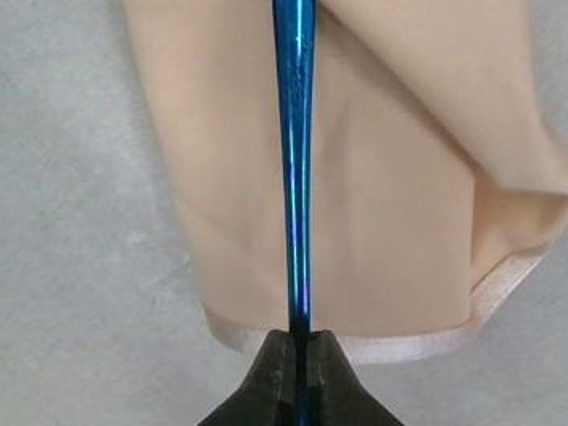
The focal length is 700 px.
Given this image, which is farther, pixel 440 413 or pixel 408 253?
pixel 440 413

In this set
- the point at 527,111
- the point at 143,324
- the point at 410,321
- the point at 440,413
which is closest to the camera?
the point at 527,111

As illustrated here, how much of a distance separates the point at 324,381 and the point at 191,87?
0.280ft

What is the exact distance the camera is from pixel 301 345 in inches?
5.15

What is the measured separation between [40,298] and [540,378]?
161 millimetres

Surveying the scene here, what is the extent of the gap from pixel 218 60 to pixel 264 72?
0.44 inches

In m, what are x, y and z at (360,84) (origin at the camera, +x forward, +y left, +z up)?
(0.159, -0.017, 0.029)

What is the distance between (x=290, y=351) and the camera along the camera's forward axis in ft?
0.41

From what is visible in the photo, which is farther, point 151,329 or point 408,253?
point 151,329

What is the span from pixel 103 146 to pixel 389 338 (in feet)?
0.29

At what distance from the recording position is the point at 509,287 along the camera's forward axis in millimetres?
189

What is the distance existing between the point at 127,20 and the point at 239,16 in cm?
3.3

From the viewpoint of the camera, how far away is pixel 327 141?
0.16m

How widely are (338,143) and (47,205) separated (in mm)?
82

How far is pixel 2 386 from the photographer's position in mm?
212

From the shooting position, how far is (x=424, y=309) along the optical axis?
17.3 cm

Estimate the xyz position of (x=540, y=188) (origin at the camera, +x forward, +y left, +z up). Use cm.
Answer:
(16.0, -5.9, 0.6)

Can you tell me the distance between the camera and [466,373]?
0.22 metres

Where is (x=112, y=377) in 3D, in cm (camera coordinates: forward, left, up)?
(21.4, 5.3, -5.1)

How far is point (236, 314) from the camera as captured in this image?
174 mm

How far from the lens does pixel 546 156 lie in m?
0.15

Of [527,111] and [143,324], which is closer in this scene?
[527,111]

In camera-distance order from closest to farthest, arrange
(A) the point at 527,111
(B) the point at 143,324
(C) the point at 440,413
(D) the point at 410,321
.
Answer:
1. (A) the point at 527,111
2. (D) the point at 410,321
3. (B) the point at 143,324
4. (C) the point at 440,413
